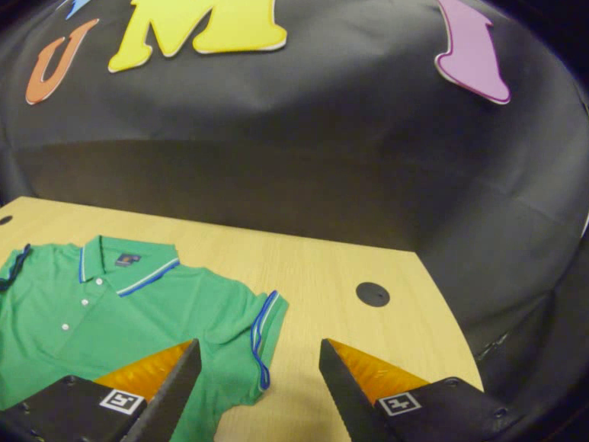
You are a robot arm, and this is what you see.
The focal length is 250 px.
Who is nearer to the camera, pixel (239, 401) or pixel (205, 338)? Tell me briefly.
Pixel (239, 401) is closest.
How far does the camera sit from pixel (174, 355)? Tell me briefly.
Estimated at 104 millimetres.
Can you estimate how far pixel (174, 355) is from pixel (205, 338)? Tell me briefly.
It's about 122 millimetres.
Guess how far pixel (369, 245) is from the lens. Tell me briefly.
458 millimetres from the camera.
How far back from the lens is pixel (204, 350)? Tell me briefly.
The camera is 198 millimetres from pixel (204, 350).
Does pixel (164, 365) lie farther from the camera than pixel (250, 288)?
Nope
